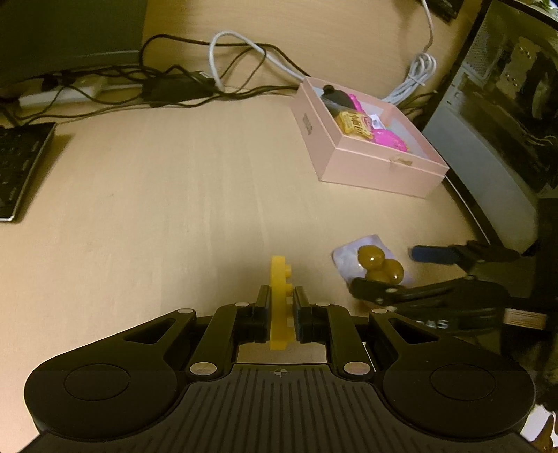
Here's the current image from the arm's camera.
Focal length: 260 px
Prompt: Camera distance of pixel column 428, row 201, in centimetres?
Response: 37.7

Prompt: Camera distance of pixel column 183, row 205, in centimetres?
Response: 24.0

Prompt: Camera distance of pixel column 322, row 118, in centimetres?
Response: 31.3

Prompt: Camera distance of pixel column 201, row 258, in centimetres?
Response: 21.1

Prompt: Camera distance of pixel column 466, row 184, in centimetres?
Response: 37.5

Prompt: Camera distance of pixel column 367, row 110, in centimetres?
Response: 44.7

